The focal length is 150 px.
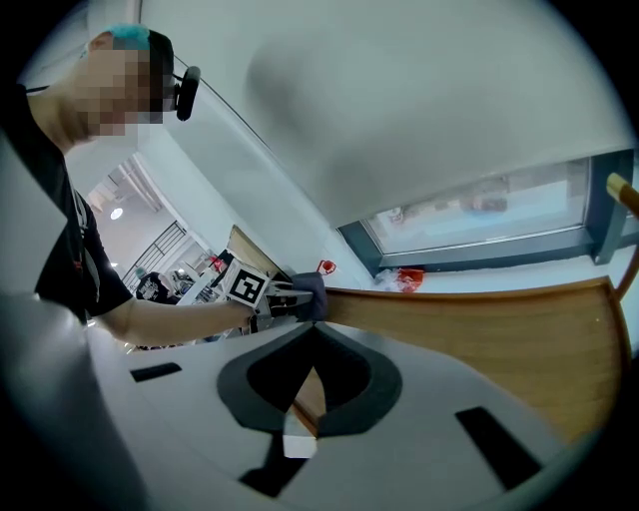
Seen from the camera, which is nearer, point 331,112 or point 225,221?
point 331,112

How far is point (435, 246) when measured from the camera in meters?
0.545

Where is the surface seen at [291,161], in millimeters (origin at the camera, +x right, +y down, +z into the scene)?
(-85, -285, 436)

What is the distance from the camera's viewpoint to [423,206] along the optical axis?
27.51 inches

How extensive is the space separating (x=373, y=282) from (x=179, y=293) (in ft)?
7.213

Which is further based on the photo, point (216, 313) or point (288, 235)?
point (288, 235)

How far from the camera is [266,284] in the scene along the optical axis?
0.913 feet

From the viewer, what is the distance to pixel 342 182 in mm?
395

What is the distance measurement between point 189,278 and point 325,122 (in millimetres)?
2337

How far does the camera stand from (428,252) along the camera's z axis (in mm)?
555

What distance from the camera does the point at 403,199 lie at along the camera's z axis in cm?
32.7

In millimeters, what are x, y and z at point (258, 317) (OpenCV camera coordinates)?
(-121, 137, 280)

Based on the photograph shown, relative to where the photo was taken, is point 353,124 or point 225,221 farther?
point 225,221

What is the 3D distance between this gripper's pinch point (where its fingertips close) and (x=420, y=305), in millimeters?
246

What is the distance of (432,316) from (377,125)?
0.379 metres

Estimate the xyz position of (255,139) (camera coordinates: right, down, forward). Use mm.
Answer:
(-218, -388, 433)

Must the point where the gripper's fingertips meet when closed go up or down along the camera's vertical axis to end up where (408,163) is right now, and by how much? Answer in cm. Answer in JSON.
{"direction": "up", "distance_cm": 23.7}

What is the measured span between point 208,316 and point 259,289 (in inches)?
4.43

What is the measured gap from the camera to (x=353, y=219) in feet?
1.544

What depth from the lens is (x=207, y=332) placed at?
0.229 m

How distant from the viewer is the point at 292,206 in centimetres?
50.7

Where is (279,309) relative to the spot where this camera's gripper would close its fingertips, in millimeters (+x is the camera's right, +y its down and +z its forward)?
(-82, 84, 221)

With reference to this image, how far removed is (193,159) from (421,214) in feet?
3.253

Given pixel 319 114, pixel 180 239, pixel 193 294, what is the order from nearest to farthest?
1. pixel 319 114
2. pixel 193 294
3. pixel 180 239

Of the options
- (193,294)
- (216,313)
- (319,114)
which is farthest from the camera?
(193,294)

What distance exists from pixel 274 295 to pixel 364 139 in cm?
39.1

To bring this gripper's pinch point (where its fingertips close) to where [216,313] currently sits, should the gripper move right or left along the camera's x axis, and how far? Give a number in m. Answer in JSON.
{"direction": "left", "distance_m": 0.187}
